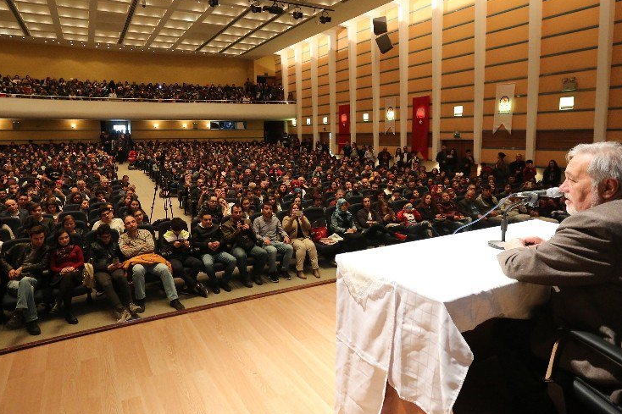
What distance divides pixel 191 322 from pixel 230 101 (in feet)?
62.5

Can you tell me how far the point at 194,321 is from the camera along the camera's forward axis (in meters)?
3.77

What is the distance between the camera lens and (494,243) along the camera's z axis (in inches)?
87.4

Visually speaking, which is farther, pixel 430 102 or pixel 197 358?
pixel 430 102

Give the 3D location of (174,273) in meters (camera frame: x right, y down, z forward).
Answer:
(-1.57, 0.76, 4.37)

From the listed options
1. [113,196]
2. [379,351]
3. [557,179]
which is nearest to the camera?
[379,351]

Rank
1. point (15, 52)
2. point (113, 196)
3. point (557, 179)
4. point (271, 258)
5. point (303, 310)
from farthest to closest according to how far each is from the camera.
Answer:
1. point (15, 52)
2. point (557, 179)
3. point (113, 196)
4. point (271, 258)
5. point (303, 310)

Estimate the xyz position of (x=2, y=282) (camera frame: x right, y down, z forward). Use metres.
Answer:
(-3.12, 0.76, 3.73)

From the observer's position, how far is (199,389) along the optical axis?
9.02 feet

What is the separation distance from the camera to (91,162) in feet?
38.8

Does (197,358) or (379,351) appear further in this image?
(197,358)

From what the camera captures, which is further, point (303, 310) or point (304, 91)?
point (304, 91)

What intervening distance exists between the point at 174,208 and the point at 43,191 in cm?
284

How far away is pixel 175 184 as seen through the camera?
9.89m

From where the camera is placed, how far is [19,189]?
26.1ft

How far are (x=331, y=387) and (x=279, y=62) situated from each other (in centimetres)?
2451

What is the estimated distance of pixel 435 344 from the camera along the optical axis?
1667 millimetres

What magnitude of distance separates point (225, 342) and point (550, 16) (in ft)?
39.2

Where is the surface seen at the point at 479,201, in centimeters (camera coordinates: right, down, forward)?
(324, -12, 773)

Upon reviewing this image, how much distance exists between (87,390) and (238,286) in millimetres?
2171

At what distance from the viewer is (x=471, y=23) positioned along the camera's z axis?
12.4 m

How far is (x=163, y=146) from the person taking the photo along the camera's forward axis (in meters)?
19.1

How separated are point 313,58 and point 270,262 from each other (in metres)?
17.2
